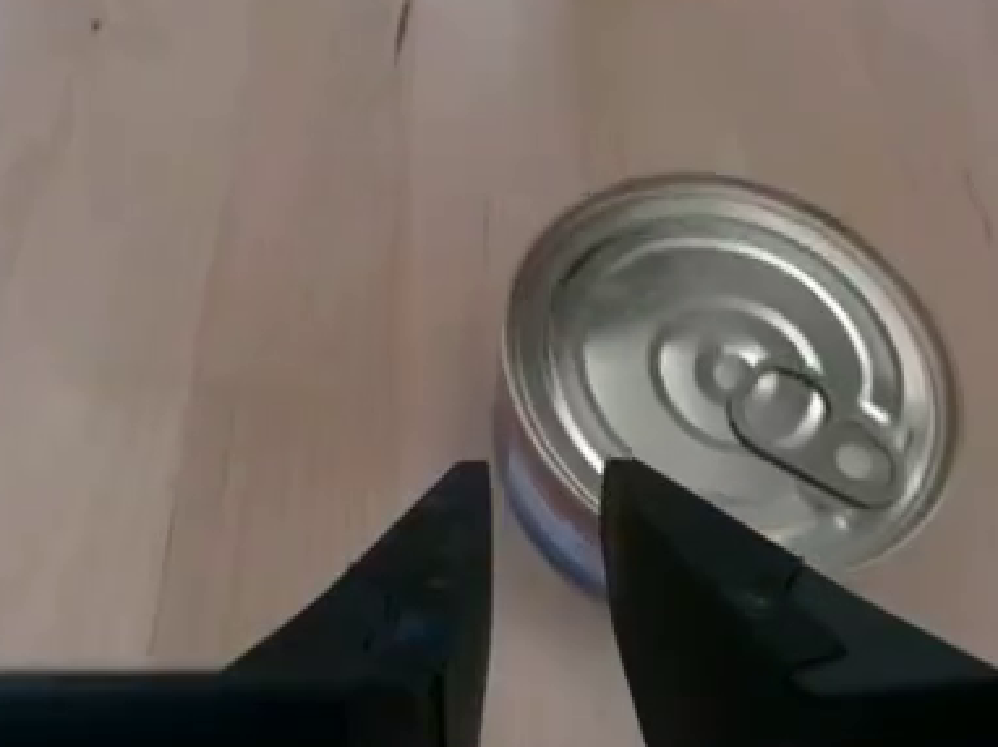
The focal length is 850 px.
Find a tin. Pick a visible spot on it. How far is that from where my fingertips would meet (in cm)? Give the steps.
Where the fingertips would meet: pixel (547, 520), depth ≈ 10.9 cm
Tin: pixel (722, 356), depth ≈ 16.2 cm
Ahead = object depth - fingertip depth = 16.2 - 10.9 = 5.3 cm
Right of the fingertips ≈ 3.8 cm
Down from the fingertips ≈ -2.2 cm
Total distance = √(ahead² + right² + down²) = √(5.3² + 3.8² + (-2.2)²) = 6.9 cm
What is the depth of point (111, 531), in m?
0.176
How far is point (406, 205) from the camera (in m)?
0.222
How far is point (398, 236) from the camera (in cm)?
21.7
